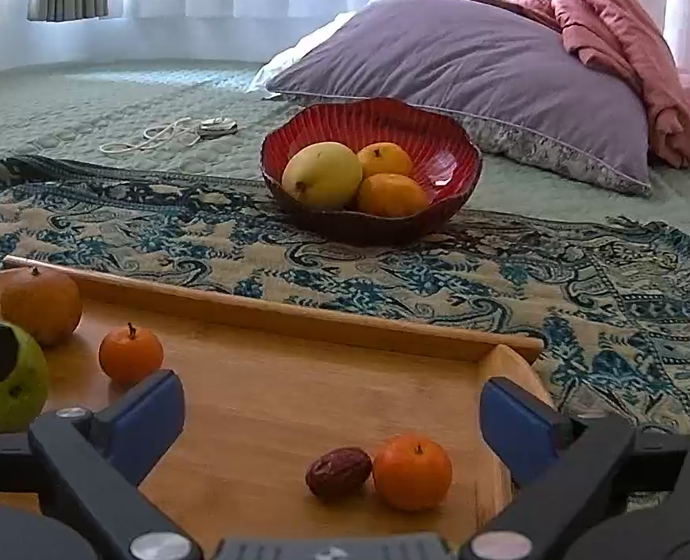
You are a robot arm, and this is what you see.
When you look at this photo, can you tell me which of the two, the wooden tray near (x=279, y=313) or the red bowl near (x=451, y=164), is positioned farther away from the camera that took it? Answer in a sentence.
The red bowl is more distant.
When you look at this photo, can you tell me which of the two, the purple pillow near (x=467, y=70) or the spot at pixel (x=447, y=130), is positioned farther away from the camera that took it? Answer in a sentence.
The purple pillow near (x=467, y=70) is more distant.
When you look at this photo, can you tell me which of the two, the spot at pixel (x=220, y=62) or the small tangerine near (x=131, y=353), is positioned farther away from the camera that took it? Answer in a sentence.
The spot at pixel (x=220, y=62) is more distant.
When you look at this photo, can you tell me which of the two, the large brown-orange fruit near (x=41, y=306) or the brown date near (x=339, y=473), is positioned farther away from the camera that took it? Answer in a sentence.
The large brown-orange fruit is more distant.
When you look at this photo, can you tell me which of the two, the spot at pixel (x=231, y=452) or the spot at pixel (x=194, y=85), is positioned farther away from the camera that took it? Answer in a sentence.
The spot at pixel (x=194, y=85) is more distant.
When you look at this photo, can you tell me which of the two, the spot at pixel (x=402, y=180) or the spot at pixel (x=356, y=70), is positioned farther away from the camera that took it? Answer in a sentence.
The spot at pixel (x=356, y=70) is more distant.
